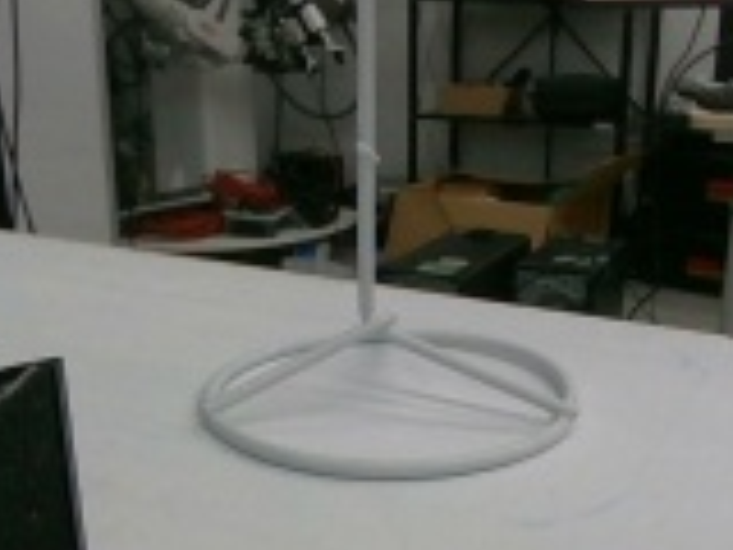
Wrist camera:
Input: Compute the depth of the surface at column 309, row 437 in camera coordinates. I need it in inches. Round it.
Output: 13
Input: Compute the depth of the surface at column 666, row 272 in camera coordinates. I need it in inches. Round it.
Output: 112
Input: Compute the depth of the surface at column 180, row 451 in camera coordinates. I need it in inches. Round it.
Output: 13
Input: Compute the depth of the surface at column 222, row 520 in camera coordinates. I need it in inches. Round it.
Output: 11
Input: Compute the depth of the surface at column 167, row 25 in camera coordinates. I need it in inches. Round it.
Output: 102
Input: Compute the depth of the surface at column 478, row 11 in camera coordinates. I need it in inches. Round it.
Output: 135
